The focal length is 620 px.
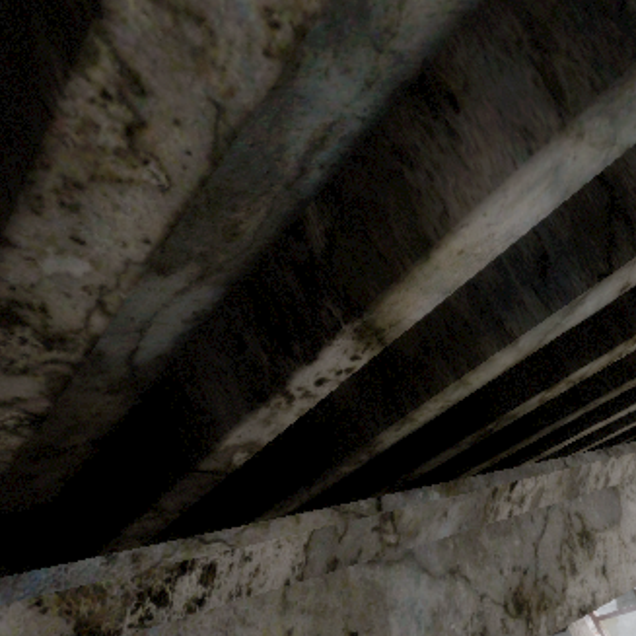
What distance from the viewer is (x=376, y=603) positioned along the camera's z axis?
4.32ft

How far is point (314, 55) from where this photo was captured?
70 centimetres

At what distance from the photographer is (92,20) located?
393 millimetres

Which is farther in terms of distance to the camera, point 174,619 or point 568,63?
point 174,619

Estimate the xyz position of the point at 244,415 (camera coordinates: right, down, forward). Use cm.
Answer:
(-14, 17, 113)

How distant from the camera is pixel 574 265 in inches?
48.1

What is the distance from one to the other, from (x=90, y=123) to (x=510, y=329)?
1.05 m

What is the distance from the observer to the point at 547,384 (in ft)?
5.98

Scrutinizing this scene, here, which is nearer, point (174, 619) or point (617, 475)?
point (174, 619)

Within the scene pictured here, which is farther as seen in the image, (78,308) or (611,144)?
(611,144)

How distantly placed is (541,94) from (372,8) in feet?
0.70

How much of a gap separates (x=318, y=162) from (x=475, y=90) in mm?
223

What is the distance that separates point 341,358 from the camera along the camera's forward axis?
1.06 meters

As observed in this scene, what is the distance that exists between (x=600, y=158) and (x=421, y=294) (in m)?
0.30

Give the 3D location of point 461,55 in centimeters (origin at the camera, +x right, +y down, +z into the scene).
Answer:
(17, -32, 76)

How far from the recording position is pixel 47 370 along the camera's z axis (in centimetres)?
74

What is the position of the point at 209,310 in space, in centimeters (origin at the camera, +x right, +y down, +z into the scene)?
(-20, -2, 109)

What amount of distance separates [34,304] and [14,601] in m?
0.45

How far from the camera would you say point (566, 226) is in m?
1.21

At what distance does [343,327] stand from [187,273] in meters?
0.26

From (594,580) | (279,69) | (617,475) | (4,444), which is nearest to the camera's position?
(279,69)

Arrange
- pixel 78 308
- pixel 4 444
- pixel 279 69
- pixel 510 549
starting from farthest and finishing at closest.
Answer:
pixel 510 549
pixel 4 444
pixel 78 308
pixel 279 69

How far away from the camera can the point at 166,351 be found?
1.16 meters
